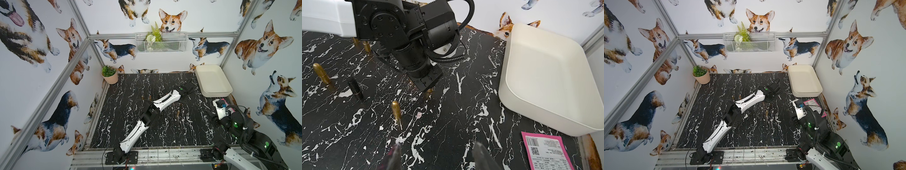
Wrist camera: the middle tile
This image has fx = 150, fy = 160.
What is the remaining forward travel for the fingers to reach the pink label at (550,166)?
156 mm.
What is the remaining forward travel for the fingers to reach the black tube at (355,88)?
253 mm.
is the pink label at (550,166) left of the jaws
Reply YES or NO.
NO.
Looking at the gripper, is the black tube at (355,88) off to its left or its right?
Left.
